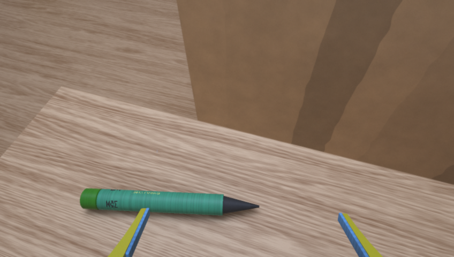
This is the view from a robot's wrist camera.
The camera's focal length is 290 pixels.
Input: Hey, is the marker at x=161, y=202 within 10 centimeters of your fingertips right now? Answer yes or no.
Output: Yes
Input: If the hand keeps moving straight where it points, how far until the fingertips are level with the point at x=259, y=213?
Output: That'd be 5.9 centimeters.
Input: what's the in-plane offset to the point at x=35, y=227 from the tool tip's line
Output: Roughly 15.1 centimeters to the left and 4.9 centimeters down.
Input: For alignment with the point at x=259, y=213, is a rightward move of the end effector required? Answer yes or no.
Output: Yes
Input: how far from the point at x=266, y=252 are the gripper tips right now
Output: Around 7.1 centimeters to the point at x=266, y=252.
